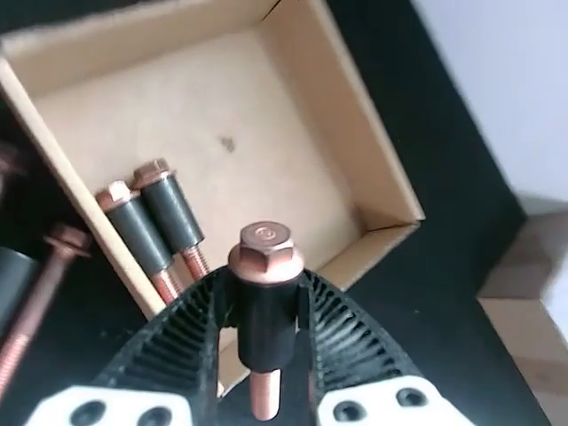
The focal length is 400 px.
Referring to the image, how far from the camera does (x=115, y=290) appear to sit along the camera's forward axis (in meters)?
0.205

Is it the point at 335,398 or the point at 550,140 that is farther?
the point at 550,140

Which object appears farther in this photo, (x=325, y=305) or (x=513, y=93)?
(x=513, y=93)

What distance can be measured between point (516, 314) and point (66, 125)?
14.35 inches

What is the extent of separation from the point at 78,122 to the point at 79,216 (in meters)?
0.049

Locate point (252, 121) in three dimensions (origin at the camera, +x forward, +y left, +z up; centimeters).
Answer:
(26.6, 1.8, 5.6)

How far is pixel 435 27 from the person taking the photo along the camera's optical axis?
16.18 inches

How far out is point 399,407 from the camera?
7.6 cm

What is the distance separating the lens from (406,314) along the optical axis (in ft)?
1.006

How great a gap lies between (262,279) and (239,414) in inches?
5.93

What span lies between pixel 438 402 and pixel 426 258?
0.889 feet

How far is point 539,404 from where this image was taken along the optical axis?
0.380 meters

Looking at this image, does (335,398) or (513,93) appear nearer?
(335,398)

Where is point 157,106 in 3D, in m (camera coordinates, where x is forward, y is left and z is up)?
(0.235, 0.071, 0.058)

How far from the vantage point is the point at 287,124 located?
283 mm

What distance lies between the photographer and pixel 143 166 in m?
0.219

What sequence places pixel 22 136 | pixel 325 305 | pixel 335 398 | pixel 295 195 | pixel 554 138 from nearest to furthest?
pixel 335 398 → pixel 325 305 → pixel 22 136 → pixel 295 195 → pixel 554 138

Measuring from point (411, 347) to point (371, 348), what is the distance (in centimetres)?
23.5

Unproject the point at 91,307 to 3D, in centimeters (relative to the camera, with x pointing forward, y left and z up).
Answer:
(19.8, 9.2, -5.0)

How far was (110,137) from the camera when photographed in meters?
0.217

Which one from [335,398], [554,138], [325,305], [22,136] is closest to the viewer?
[335,398]

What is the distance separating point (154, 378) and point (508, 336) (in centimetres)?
37.3

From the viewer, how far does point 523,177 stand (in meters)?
0.430
